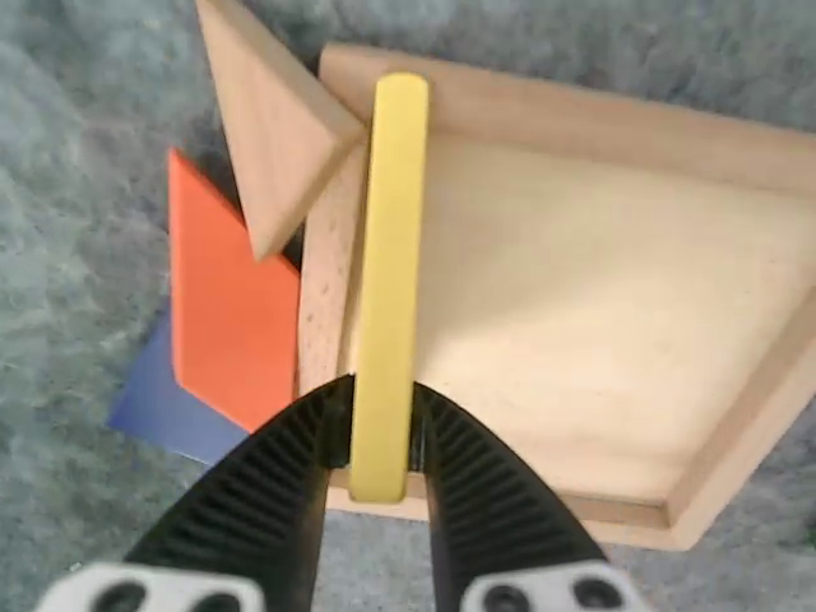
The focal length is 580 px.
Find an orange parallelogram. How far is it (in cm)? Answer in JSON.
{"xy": [231, 307], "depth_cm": 12.6}
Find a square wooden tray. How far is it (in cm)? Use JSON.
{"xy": [574, 115], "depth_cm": 10.3}
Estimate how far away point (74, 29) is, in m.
0.107
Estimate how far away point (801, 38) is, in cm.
10.4
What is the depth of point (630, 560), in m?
0.196
